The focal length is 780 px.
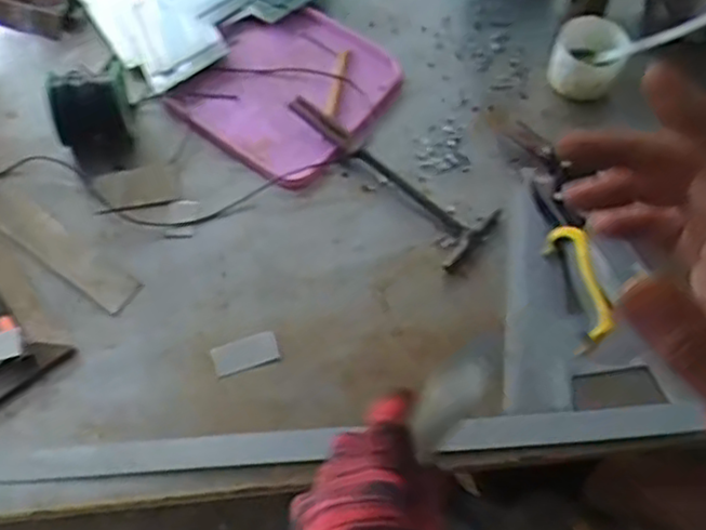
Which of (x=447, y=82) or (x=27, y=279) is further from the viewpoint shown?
(x=447, y=82)

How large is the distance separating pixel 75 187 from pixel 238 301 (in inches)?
7.81

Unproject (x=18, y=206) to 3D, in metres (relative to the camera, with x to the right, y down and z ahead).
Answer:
(-0.308, -0.054, 0.709)

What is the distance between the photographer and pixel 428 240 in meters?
0.71

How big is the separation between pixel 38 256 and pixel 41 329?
0.07 metres

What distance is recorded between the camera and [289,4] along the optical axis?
2.616ft

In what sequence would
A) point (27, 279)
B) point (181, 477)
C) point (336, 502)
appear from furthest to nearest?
point (27, 279), point (181, 477), point (336, 502)

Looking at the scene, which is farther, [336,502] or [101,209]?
[101,209]

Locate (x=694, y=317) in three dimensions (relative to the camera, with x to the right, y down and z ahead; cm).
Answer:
(11.0, 1.7, 25.3)

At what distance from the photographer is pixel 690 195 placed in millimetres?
298

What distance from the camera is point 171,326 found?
660 millimetres

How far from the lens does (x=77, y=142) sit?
0.73m

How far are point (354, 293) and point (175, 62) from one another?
30.5cm

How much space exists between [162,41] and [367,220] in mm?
297

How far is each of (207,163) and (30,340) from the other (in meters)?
0.23

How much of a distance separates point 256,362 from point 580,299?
284mm

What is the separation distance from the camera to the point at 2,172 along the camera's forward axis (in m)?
0.72

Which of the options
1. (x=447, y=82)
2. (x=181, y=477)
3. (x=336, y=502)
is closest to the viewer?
(x=336, y=502)

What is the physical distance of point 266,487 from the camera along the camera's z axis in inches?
23.75

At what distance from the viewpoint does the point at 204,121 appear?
75.2cm

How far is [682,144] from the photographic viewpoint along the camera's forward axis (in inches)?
10.64

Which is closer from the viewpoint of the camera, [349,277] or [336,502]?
[336,502]

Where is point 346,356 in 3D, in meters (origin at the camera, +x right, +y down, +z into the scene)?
(-0.006, 0.078, 0.666)
